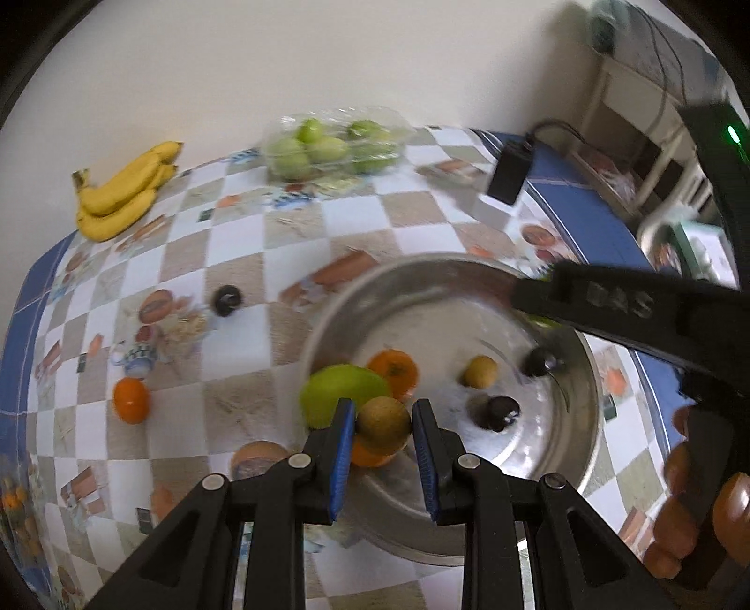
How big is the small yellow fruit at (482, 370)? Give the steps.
True span ≈ 2.5 cm
Opposite edges: (474, 387), (489, 357)
Apparent span = √((489 − 474)² + (387 − 357)²) = 34 px
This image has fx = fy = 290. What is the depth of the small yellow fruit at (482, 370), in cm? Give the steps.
Distance = focal length × true span ÷ apparent span = 290 × 2.5 ÷ 34 = 21.3 cm
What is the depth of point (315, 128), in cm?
32.4
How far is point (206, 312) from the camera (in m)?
0.233
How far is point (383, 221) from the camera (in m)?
0.290
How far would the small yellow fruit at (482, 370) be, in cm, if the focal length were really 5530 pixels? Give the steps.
Distance = focal length × true span ÷ apparent span = 5530 × 2.5 ÷ 34 = 406.6 cm
